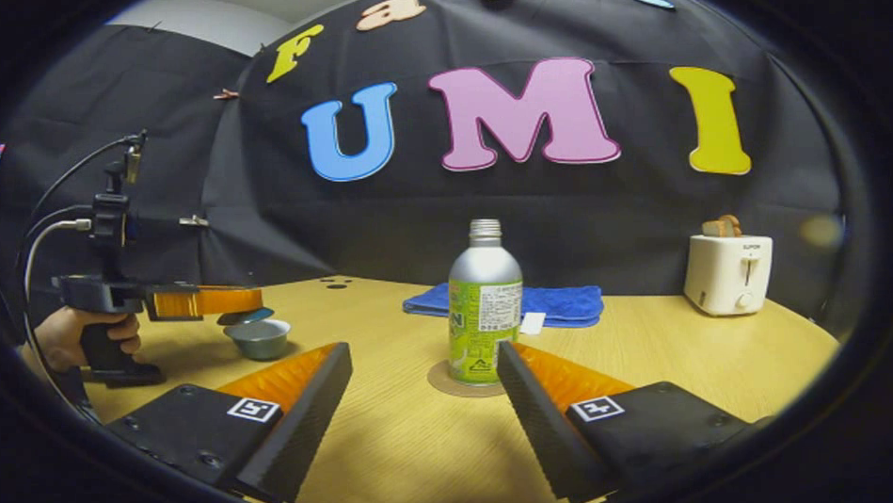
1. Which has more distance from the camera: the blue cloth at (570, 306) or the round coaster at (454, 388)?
The blue cloth lies farther out.
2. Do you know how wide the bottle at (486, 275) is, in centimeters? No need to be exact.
6 centimeters
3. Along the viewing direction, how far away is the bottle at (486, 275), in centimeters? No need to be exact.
Depth: 22 centimeters.
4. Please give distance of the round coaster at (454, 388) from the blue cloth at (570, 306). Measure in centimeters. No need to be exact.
I'd say 29 centimeters.
